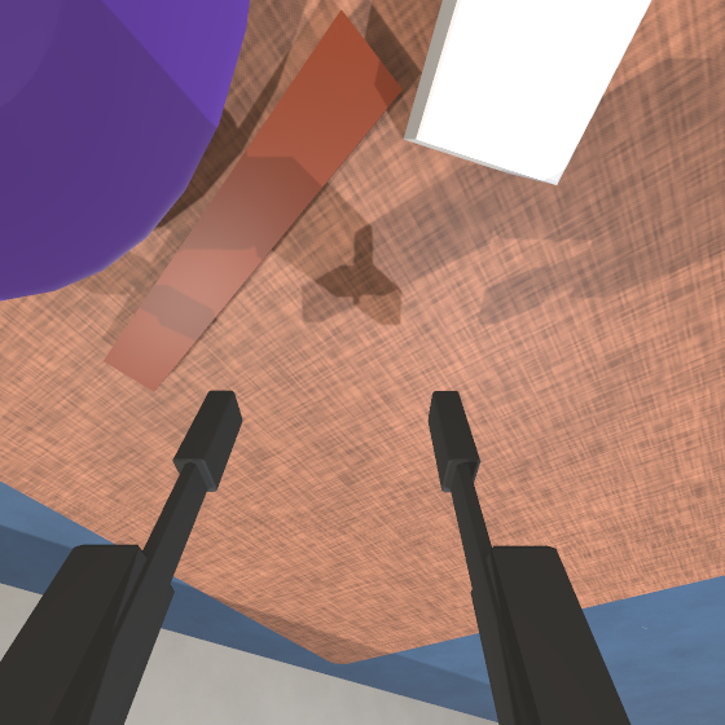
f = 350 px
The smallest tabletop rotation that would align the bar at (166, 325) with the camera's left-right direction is 46 deg.
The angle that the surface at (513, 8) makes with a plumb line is 90 deg.
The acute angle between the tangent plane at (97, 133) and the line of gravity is 68 deg.
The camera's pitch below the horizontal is 57 deg.
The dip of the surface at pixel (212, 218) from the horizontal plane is 0 deg.
